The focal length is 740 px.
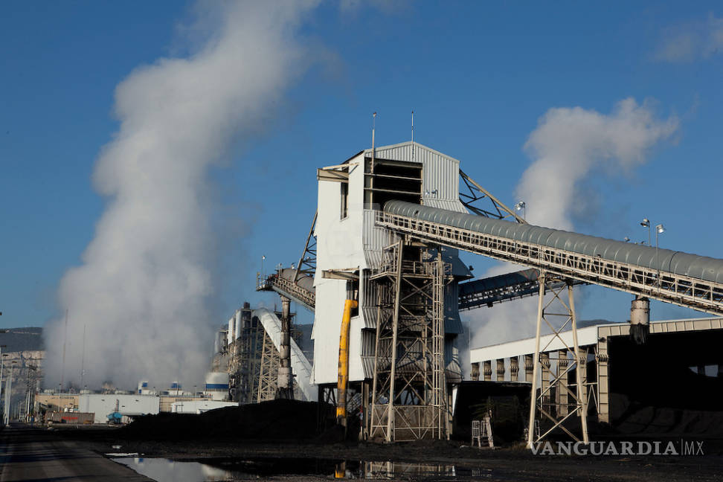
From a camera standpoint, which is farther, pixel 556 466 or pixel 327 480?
pixel 556 466

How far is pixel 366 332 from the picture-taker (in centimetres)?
4919

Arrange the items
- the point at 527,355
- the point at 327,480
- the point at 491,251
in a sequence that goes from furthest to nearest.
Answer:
the point at 527,355 → the point at 491,251 → the point at 327,480

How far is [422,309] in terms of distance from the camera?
162 ft

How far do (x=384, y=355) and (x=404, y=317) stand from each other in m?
2.88

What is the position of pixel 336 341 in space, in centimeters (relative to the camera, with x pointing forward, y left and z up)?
(5206, 175, -701)

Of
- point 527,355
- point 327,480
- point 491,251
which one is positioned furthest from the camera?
point 527,355

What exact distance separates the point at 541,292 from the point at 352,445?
16.2 metres

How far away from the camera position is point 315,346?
55281 millimetres

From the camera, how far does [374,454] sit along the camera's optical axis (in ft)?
127

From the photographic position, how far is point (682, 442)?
48.7m

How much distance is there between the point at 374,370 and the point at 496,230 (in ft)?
44.5

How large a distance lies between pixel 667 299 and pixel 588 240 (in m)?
5.27

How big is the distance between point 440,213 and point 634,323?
12.7 metres

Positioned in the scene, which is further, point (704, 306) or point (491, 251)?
point (491, 251)

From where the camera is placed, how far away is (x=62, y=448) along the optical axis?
44.7 meters

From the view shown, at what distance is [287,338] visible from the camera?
75125 millimetres

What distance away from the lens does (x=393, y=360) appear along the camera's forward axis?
45.7 m

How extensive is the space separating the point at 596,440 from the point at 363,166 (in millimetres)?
24470

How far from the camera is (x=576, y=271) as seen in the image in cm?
3466

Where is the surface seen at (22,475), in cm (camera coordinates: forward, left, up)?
(2603, 1187, -822)

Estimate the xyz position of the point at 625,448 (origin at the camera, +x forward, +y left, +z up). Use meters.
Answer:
(43.88, -15.62, -12.24)

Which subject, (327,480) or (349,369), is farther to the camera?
(349,369)
